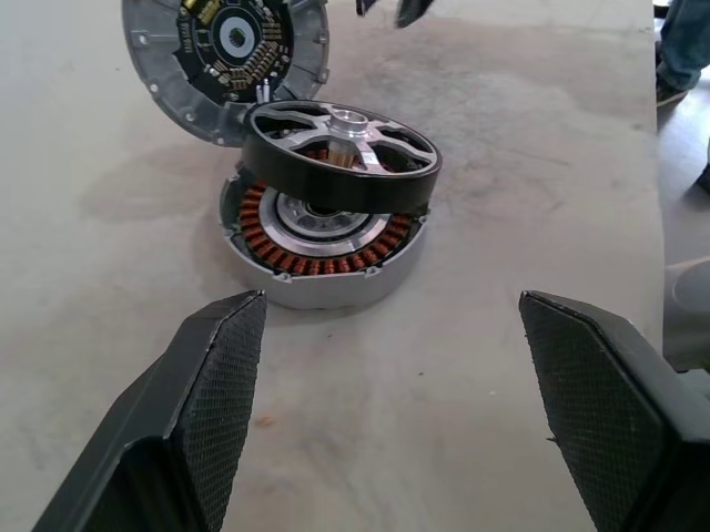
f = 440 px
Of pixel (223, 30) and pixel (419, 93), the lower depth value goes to pixel (223, 30).
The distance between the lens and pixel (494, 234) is 7.6 inches.
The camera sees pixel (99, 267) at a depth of 6.8 inches.
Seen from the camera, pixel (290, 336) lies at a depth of 6.4 inches.
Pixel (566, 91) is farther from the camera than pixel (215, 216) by 3.0 inches.
